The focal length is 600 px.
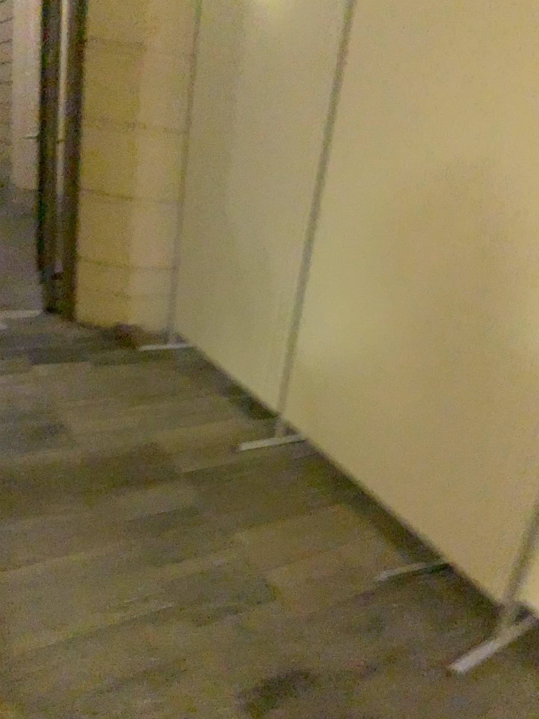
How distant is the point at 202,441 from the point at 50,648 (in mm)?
1197

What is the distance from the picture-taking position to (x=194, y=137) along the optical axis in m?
3.23

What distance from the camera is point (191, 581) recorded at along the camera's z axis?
1781 millimetres

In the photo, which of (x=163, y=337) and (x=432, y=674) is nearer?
(x=432, y=674)

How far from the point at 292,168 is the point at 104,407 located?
1.36 meters

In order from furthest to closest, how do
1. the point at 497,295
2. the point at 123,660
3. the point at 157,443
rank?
1. the point at 157,443
2. the point at 497,295
3. the point at 123,660

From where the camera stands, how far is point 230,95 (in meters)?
2.84

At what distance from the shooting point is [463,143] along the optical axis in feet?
5.64

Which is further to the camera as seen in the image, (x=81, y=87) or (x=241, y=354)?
(x=81, y=87)

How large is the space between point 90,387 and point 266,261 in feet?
3.54

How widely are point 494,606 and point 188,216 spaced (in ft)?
8.01

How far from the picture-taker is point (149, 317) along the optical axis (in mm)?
3848

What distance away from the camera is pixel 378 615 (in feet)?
5.76

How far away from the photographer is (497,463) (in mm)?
1679

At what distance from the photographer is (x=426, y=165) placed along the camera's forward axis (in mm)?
1842

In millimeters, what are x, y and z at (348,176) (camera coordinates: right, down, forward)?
(290, -636, 2170)

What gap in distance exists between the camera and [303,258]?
244cm

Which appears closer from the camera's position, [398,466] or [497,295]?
[497,295]

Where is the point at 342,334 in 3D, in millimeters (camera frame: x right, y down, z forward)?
(279, -66, 2250)

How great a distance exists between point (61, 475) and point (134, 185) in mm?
1954

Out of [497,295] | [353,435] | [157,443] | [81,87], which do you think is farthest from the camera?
[81,87]

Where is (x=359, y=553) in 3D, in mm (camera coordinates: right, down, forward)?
(308, 683, 2020)

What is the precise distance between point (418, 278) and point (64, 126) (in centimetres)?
263
